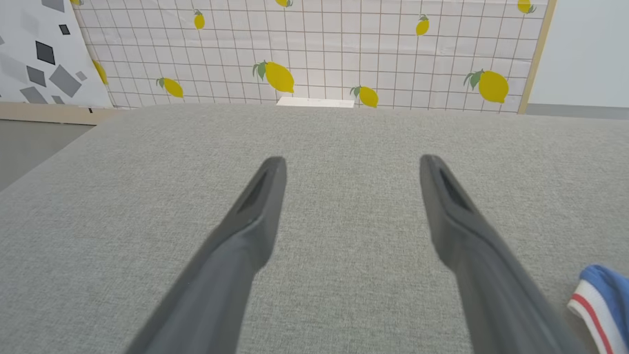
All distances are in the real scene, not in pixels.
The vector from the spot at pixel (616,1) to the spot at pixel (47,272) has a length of 50.8 inches.
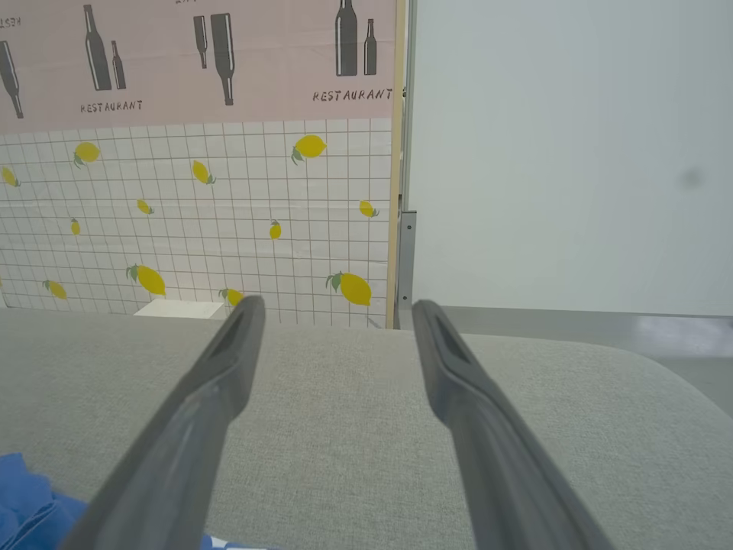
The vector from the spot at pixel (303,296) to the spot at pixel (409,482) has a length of 31.0 inches.
